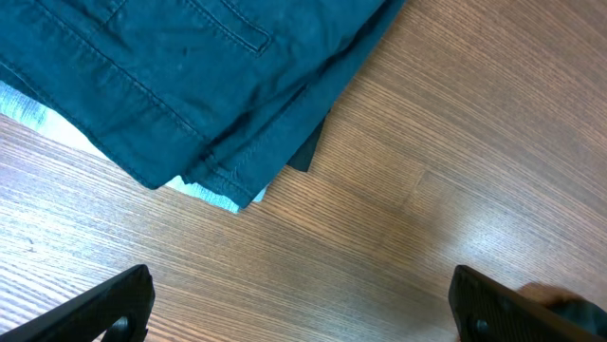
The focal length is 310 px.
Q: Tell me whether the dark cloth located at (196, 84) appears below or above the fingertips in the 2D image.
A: Above.
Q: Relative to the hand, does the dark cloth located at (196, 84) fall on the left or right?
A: Left.
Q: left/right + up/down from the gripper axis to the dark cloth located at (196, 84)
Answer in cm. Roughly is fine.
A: Left by 6 centimetres / up by 4 centimetres.
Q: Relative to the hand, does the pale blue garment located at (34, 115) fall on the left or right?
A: Left.
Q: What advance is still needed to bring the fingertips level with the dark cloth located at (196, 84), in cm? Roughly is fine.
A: 9 centimetres.
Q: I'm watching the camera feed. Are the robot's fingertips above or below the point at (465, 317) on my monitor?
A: Above.
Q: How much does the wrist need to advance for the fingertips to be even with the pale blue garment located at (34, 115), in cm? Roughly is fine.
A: 13 centimetres.
